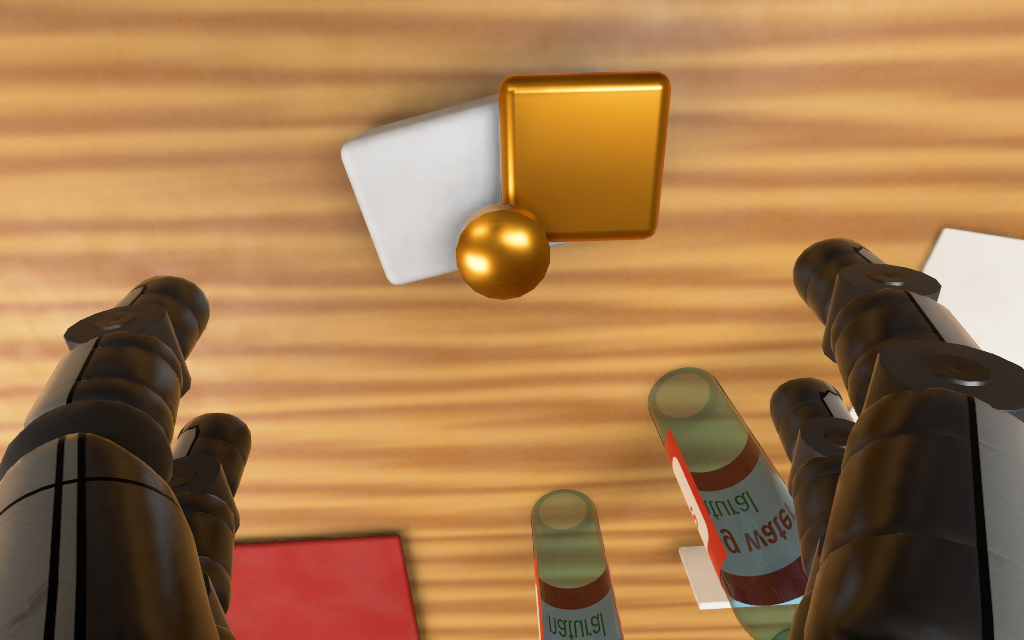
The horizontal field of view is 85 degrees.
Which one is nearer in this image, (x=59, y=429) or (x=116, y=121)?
(x=59, y=429)

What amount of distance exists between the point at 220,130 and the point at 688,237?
0.322m

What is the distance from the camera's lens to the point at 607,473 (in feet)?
1.622

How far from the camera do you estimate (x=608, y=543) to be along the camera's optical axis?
0.533 metres

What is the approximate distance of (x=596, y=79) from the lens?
0.282 m

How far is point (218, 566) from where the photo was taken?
0.102 meters

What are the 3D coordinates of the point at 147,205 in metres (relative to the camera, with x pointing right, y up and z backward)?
(-0.247, 0.078, -0.379)

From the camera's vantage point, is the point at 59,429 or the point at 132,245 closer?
the point at 59,429

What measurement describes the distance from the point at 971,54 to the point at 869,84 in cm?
6.3

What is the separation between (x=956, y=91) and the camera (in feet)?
1.182

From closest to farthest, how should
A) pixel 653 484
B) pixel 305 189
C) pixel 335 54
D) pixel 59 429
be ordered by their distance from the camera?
1. pixel 59 429
2. pixel 335 54
3. pixel 305 189
4. pixel 653 484

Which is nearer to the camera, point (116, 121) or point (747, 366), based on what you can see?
point (116, 121)

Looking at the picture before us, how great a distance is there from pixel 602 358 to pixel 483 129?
21.0 cm

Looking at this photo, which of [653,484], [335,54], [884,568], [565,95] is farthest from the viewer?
[653,484]

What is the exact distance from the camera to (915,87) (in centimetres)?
35.9

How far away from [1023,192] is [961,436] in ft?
1.523

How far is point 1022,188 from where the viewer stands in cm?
39.0

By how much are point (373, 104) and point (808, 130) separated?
284mm

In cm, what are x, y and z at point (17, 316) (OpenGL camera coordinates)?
(-36.5, 0.3, -41.2)

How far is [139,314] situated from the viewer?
10.4 cm

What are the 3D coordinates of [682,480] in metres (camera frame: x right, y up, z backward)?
(0.113, -0.106, -0.370)

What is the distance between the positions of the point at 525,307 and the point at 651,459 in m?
0.186

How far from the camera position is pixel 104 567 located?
51mm
